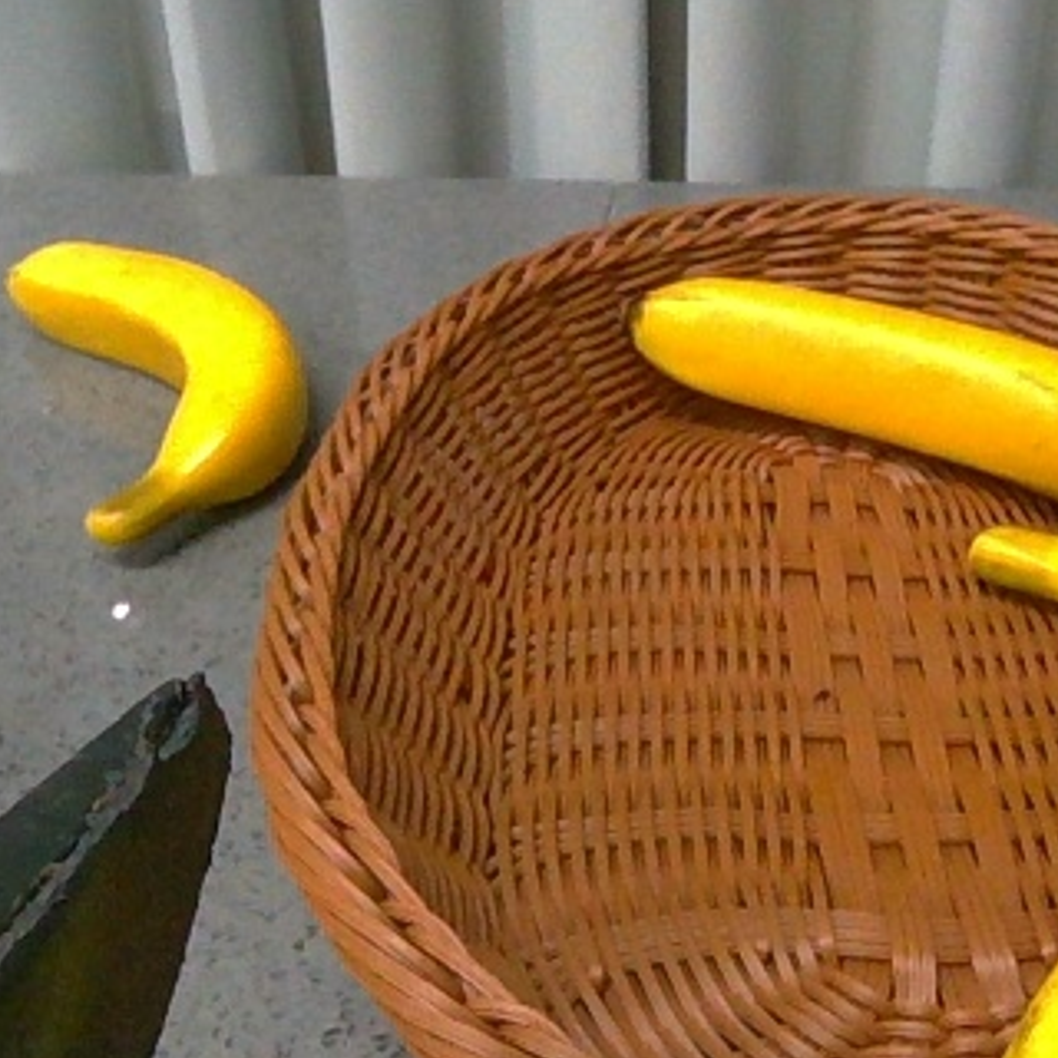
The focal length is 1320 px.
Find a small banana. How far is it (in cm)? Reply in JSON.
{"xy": [163, 315], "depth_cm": 44.5}
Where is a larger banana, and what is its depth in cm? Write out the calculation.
Position in the image: (1000, 405)
Endpoints: (933, 454), (974, 325)
Size in pixels = √((974 - 933)² + (454 - 325)²) = 135 px
Actual size ≈ 3.9 cm
Distance from the camera = focal length · actual size / size in pixels = 1320 · 3.9 / 135 = 38.1 cm
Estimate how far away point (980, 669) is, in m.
0.321
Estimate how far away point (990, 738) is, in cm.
30.0
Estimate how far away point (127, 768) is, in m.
0.085
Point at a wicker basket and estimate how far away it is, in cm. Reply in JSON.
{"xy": [699, 818], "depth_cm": 28.0}
